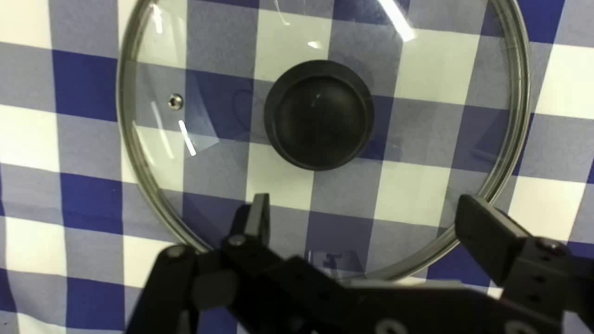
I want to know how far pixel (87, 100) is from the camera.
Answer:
0.225 m
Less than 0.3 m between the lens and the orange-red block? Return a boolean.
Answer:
not in view
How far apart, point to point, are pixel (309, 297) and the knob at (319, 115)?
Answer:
0.099 m
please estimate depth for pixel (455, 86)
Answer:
0.213 m
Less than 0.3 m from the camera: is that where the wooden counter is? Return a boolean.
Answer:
can't see any wooden counter
